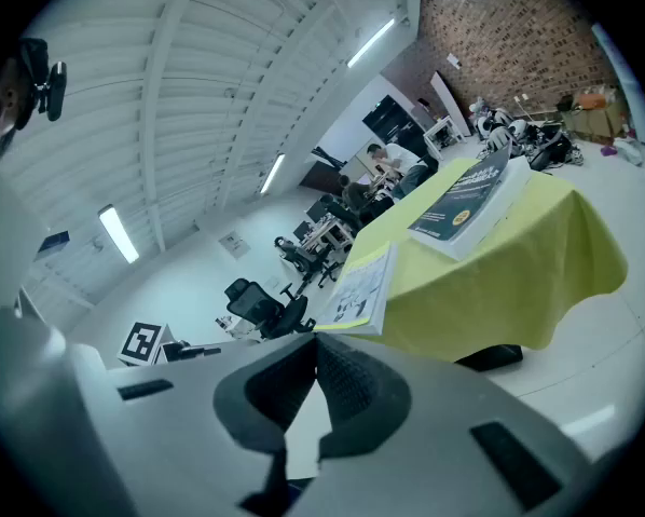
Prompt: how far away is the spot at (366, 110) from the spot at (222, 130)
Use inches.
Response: roughly 167.7 inches

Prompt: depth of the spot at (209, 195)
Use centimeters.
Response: roughly 288.7 centimeters

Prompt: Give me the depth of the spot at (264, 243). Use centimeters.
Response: roughly 376.6 centimeters

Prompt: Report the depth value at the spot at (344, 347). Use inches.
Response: roughly 3.4 inches

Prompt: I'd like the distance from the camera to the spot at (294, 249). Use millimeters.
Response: roughly 2857 millimeters

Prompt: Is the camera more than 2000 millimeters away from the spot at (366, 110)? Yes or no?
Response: yes

